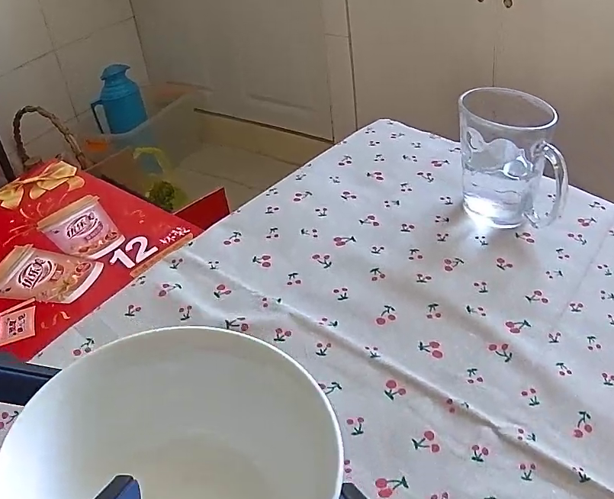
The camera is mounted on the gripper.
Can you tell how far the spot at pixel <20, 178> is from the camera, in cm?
I'd estimate 65.8 centimetres.
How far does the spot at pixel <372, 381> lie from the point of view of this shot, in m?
The spot at pixel <372, 381> sits about 0.338 metres away.
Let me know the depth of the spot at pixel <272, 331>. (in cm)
Somewhere near 37.7 centimetres.
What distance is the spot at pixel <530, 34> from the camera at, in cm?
It's 104.7 centimetres away.
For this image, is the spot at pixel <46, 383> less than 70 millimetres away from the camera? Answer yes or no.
No
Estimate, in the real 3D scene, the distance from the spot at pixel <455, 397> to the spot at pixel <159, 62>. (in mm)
Around 1797 millimetres.
